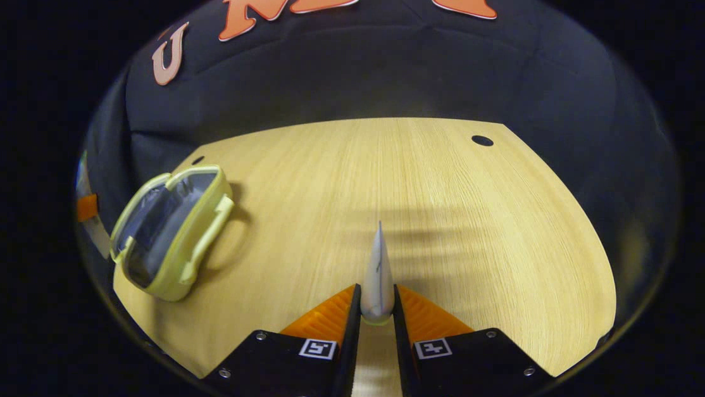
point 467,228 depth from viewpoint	235 millimeters
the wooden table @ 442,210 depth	265 millimeters
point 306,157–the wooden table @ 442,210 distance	294 millimeters
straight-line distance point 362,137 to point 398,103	152 millimeters
